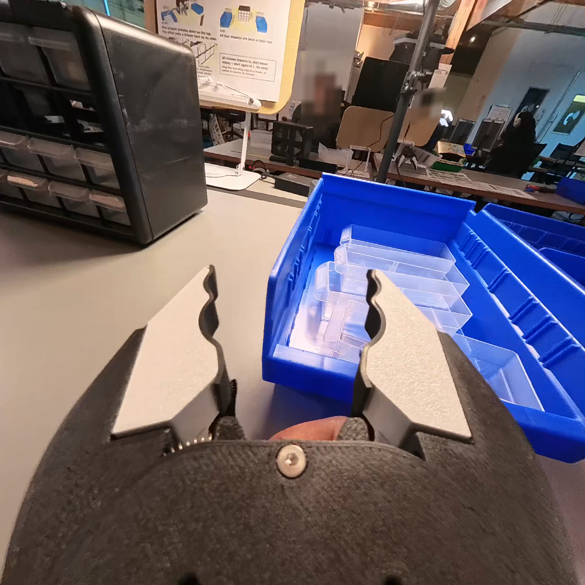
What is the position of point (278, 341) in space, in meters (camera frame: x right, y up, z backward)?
(-0.010, -0.034, -0.172)

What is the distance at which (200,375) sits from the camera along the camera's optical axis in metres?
0.072

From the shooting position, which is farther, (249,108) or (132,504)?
(249,108)

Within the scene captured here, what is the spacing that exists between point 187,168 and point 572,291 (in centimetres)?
43.8

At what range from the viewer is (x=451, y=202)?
1.097ft

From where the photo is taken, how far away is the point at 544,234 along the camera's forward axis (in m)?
0.517

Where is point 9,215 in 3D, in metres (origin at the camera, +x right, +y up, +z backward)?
(-0.398, 0.108, -0.345)

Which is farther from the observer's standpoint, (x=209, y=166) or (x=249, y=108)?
(x=209, y=166)

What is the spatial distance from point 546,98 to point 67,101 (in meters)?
7.987

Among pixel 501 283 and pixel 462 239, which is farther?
pixel 462 239

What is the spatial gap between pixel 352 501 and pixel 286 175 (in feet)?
2.164

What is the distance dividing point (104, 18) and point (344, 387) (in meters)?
0.351

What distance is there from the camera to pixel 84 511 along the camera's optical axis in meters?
0.046

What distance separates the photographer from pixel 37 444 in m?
0.147

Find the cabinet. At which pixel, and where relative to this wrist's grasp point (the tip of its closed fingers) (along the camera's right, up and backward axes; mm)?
(104, 126), offset (-181, 146, -85)

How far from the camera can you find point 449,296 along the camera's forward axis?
26.8 centimetres

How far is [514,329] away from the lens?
20.9 cm

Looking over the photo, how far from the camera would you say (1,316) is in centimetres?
21.4
